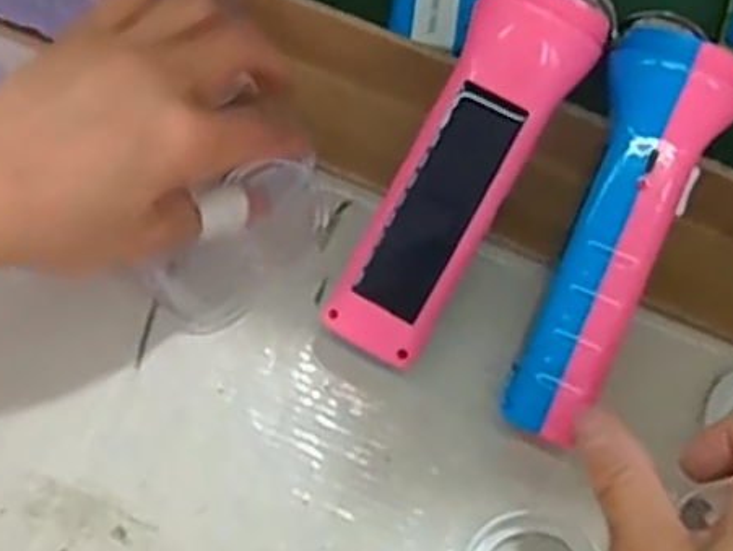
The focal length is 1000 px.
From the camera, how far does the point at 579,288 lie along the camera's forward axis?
37.0 centimetres

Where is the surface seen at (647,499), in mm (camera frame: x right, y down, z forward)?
(84, 66, 309)

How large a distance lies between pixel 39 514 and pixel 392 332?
0.504 ft

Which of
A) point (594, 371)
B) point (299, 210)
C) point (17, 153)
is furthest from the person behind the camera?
point (299, 210)

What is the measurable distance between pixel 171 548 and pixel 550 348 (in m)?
0.163

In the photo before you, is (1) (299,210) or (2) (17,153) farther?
(1) (299,210)

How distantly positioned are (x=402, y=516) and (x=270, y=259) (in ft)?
0.389

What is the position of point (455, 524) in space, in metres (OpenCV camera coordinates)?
(0.034, 0.095, 0.397)

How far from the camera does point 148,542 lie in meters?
0.391

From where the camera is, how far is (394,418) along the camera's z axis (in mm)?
411

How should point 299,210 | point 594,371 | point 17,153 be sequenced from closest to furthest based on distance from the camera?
1. point 17,153
2. point 594,371
3. point 299,210

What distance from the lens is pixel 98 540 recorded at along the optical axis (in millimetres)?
390

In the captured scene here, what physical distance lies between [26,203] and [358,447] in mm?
165

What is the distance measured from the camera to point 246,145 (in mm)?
350

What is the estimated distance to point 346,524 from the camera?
39.6 centimetres

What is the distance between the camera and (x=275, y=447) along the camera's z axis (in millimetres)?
403

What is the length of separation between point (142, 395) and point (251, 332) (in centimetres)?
5.1

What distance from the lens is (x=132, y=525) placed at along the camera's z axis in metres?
0.392

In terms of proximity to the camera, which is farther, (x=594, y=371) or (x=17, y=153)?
(x=594, y=371)

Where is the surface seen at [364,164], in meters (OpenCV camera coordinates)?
(-0.001, -0.050, 0.444)

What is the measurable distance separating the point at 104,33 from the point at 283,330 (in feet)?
0.472

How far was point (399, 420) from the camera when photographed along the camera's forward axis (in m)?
0.410
